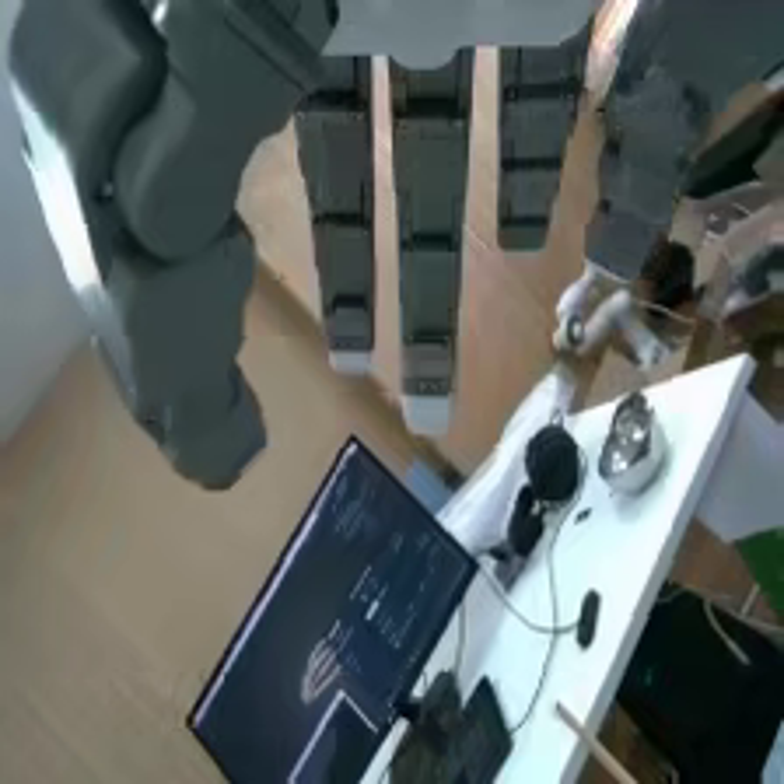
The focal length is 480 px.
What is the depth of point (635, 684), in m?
0.915
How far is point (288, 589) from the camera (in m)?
0.951
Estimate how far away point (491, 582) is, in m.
1.052
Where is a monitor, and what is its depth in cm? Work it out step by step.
Location: (344, 614)
Edge pixels: (259, 590), (414, 679)
Span in pixels = sqrt((414 - 259)^2 + (679 - 590)^2) = 179 px
True span: about 33.1 cm
Distance = focal length * true span / span in pixels = 480 * 33.1 / 179 = 88.8 cm
